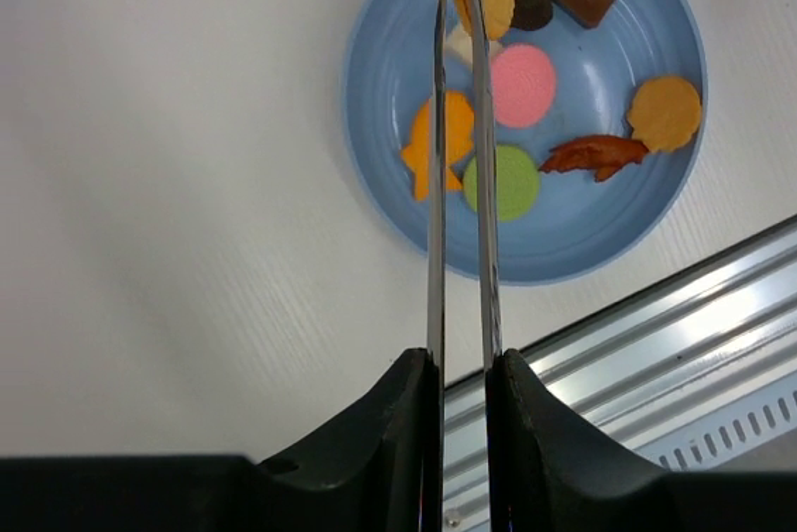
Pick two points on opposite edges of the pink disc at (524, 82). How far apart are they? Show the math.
Physical size ≈ 4.4 cm
Edges: (524, 44), (524, 127)
Apparent size = 127 − 44 = 83 px
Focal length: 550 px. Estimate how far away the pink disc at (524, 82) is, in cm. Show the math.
Distance = focal length × physical size ÷ apparent size = 550 × 4.4 ÷ 83 = 29.2 cm
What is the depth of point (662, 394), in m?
0.366
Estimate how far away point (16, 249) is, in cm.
33.3
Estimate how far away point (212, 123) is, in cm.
32.1
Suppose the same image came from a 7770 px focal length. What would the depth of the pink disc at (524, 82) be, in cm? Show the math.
Distance = focal length × physical size ÷ apparent size = 7770 × 4.4 ÷ 83 = 411.9 cm
